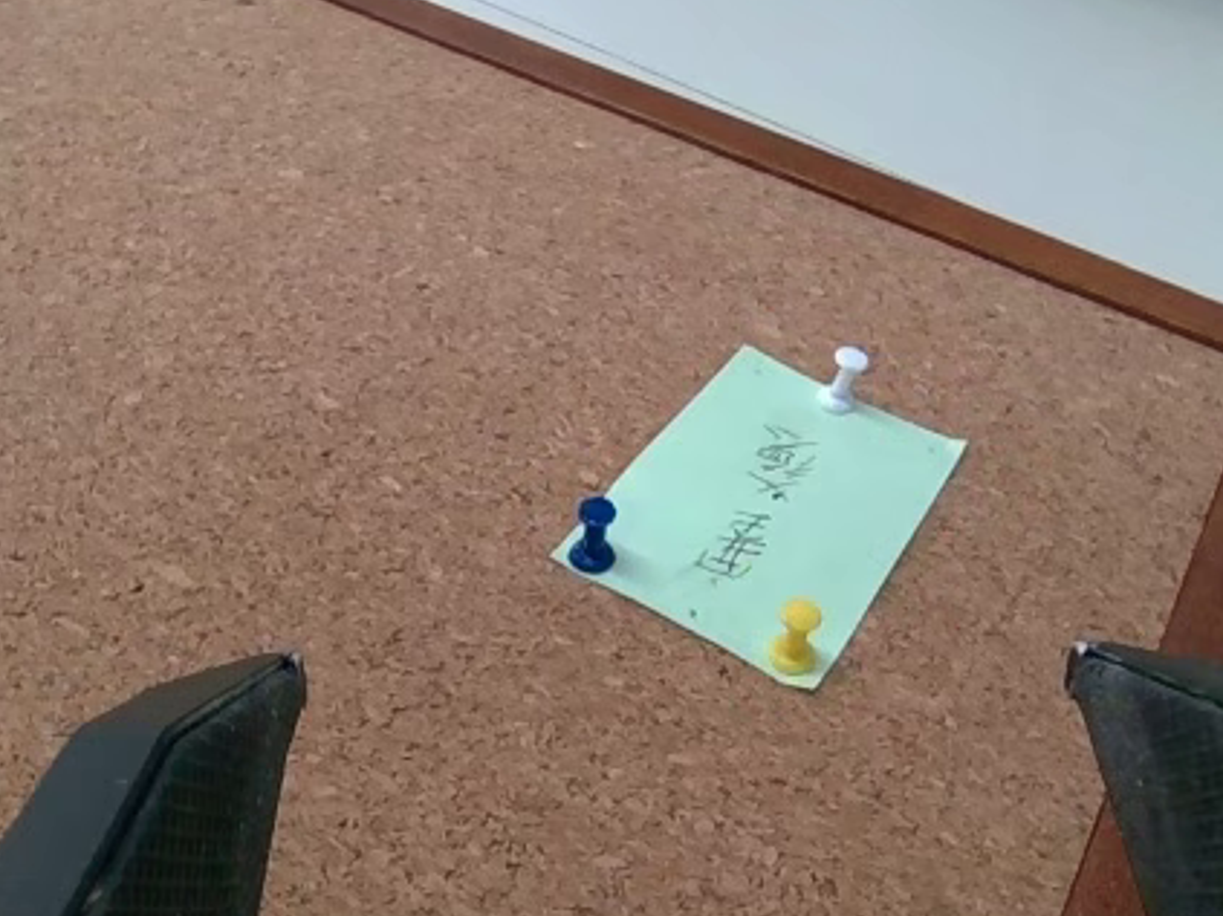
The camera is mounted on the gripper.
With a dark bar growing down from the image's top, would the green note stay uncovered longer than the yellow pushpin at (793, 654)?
no

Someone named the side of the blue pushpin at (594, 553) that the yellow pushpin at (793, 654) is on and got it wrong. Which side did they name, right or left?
left

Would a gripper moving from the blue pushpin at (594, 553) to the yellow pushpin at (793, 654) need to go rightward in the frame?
yes

